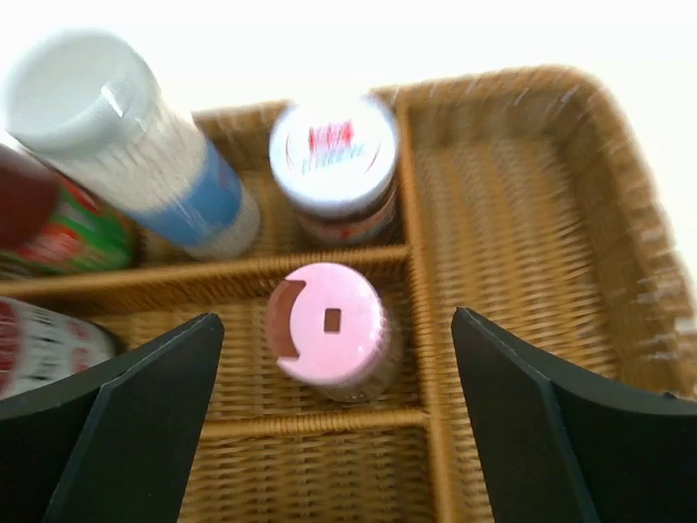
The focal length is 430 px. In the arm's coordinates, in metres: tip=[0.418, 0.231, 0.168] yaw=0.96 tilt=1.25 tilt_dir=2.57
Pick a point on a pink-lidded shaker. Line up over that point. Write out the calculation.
Pink-lidded shaker: pixel (332, 338)
Spot straight below the gripper: (343, 330)
Offset right in the image ≈ -0.004 m
Offset up in the image ≈ -0.003 m
Image right, in the arm's axes = (cos(yaw), sin(yaw)) = (cos(0.96), sin(0.96)) = (0.574, 0.819)
Image up, in the arm's axes = (-sin(yaw), cos(yaw)) = (-0.819, 0.574)
Move = offset right × image right + offset up × image up = -0.004 × (0.574, 0.819) + (-0.003) × (-0.819, 0.574) = (0.000, -0.005) m
Target = tip + move = (0.418, 0.231) + (0.000, -0.005) = (0.418, 0.226) m
Distance to move = √(0.000² + (-0.005)²) = 0.005 m
Lined up before the move (within 0.02 m)? 0.005 < 0.02, so yes
